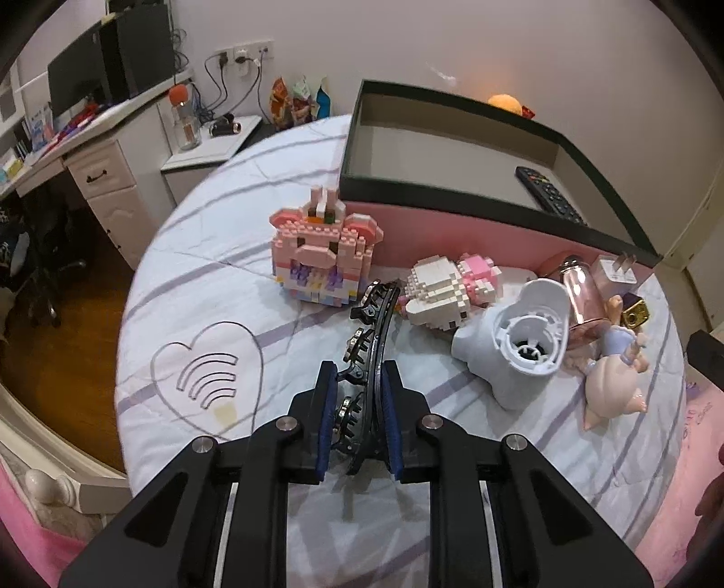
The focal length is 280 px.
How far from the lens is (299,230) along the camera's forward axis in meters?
0.126

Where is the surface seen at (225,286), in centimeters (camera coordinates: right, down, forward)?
(-7.7, -0.7, 15.3)

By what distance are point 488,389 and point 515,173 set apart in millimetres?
254

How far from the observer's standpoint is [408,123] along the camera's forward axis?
28.9 centimetres

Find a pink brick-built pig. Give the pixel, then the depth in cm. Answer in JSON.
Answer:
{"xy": [324, 253], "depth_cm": 12.6}

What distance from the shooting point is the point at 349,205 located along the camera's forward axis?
13.5 cm

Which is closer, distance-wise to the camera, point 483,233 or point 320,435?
point 320,435

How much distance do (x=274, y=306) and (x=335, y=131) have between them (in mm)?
234

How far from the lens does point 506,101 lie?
72.5 cm

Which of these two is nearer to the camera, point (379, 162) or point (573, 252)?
point (573, 252)

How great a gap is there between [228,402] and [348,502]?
0.072 meters

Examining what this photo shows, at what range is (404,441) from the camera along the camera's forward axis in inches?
2.79

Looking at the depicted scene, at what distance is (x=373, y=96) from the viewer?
0.264 metres

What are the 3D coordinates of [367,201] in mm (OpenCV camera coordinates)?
(6, -48, 134)

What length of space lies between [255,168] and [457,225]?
0.616ft

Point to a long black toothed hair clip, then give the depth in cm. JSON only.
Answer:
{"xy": [371, 344], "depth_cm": 12.2}

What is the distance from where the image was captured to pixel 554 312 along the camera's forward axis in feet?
0.352

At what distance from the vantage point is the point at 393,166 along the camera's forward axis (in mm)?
234

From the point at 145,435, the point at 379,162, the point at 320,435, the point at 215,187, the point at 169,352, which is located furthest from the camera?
the point at 379,162
